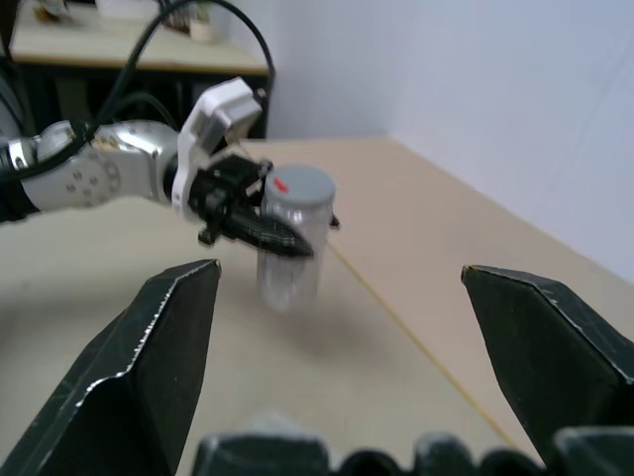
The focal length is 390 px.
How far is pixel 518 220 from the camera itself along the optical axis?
2.257 ft

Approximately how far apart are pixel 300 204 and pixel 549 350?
0.21 metres

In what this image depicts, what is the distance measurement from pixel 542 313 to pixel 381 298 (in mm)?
378

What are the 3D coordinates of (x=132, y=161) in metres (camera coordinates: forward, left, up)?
(0.306, 0.143, 0.060)

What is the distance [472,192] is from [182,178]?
0.62 m

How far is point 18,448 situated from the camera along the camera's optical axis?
0.05 metres

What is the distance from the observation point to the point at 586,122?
1.958 feet

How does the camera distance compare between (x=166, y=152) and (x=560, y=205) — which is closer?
(x=166, y=152)

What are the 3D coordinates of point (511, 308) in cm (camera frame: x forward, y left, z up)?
(8.0, -4.1, -1.5)

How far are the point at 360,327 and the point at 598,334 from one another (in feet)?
1.14

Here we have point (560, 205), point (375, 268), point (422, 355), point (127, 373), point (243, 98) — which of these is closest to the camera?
point (127, 373)

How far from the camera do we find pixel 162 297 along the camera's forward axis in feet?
0.23

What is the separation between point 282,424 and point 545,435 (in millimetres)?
263

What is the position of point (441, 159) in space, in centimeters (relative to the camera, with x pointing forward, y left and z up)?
(83.9, -27.5, 16.9)

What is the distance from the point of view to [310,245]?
0.938 ft

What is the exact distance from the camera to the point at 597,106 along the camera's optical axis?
582 mm

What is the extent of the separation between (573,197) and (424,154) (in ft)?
1.06

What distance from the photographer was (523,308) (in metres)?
0.08

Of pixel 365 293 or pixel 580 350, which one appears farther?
pixel 365 293

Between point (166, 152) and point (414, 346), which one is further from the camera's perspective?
point (414, 346)

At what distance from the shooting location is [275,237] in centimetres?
26.9

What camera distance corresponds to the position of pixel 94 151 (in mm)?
296

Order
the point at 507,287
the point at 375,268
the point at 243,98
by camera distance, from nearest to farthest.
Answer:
the point at 507,287 → the point at 243,98 → the point at 375,268
